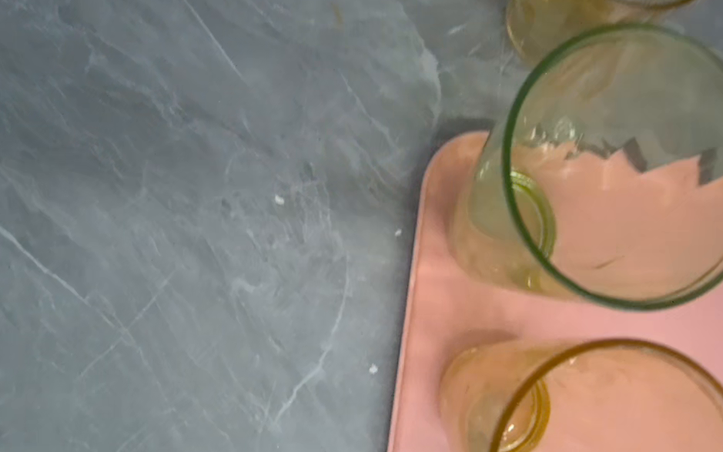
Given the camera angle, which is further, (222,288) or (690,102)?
(222,288)

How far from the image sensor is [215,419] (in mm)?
280

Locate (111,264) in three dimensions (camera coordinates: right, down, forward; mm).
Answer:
(-139, 21, 289)

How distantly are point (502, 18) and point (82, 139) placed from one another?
0.827ft

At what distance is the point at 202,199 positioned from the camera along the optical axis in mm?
296

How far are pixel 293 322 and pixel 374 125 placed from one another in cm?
11.6

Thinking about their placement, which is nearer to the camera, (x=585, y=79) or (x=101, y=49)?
(x=585, y=79)

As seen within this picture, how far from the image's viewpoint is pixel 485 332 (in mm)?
289

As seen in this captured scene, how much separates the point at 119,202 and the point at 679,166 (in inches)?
10.67

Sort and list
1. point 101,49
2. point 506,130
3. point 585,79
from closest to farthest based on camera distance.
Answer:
1. point 506,130
2. point 585,79
3. point 101,49

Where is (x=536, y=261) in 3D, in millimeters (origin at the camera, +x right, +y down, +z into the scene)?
(52, 10, 154)

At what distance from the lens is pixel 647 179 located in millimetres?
201

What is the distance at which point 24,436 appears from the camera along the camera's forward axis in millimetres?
275

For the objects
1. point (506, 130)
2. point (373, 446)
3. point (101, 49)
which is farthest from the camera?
point (101, 49)

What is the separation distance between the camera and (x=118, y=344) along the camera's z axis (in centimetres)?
28.3

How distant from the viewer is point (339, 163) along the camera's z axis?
0.991 feet

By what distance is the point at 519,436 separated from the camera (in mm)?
278

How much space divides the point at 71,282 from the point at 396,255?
0.593ft

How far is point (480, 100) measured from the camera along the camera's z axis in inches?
12.24

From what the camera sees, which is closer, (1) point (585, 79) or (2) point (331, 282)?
(1) point (585, 79)

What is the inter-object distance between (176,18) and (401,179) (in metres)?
0.156

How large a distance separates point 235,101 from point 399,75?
0.096 m

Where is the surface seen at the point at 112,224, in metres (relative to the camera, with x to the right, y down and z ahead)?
(-0.140, 0.000, 0.292)
